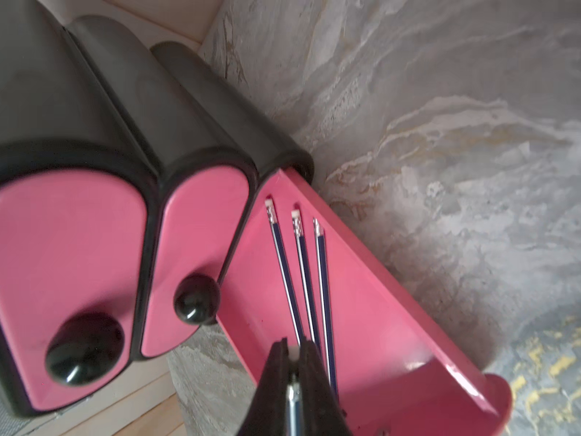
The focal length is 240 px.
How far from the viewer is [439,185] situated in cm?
14.3

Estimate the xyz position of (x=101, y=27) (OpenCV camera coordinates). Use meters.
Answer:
(-0.148, -0.139, 0.191)

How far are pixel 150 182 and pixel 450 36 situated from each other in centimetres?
16.7

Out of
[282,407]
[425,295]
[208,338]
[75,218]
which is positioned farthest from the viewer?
[208,338]

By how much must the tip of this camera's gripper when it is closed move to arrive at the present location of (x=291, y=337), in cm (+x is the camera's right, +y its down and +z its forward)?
(-0.2, 5.8, 14.0)

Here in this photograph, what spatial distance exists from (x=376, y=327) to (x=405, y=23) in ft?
0.606

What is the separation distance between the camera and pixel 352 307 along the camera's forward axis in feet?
0.614

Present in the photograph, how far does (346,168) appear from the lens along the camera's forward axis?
0.182 metres

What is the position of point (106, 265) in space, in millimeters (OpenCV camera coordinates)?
(-86, 20, 116)

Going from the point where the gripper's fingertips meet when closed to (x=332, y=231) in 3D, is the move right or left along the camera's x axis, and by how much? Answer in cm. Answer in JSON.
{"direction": "right", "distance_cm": 2.3}

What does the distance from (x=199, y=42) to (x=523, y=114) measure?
341 millimetres

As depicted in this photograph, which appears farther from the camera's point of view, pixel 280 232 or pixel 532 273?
pixel 280 232

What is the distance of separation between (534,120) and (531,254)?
0.061 meters

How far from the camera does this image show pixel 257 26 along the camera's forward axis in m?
0.222

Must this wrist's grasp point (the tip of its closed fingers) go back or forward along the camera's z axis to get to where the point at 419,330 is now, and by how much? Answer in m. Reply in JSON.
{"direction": "forward", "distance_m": 0.031}

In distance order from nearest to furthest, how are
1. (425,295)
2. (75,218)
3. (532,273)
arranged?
1. (75,218)
2. (532,273)
3. (425,295)

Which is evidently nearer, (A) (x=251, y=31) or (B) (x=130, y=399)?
(A) (x=251, y=31)

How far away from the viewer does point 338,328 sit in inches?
7.86

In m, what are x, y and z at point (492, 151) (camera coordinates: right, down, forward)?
(0.105, -0.032, 0.124)

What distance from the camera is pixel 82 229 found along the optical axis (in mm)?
97

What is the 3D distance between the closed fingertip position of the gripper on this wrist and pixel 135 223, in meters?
0.088

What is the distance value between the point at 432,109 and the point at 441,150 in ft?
0.075

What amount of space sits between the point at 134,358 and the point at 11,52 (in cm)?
19.0

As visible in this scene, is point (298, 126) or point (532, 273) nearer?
point (532, 273)

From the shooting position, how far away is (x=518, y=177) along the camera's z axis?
119 mm

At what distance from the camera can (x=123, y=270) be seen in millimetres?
125

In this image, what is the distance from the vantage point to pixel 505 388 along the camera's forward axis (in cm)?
11.8
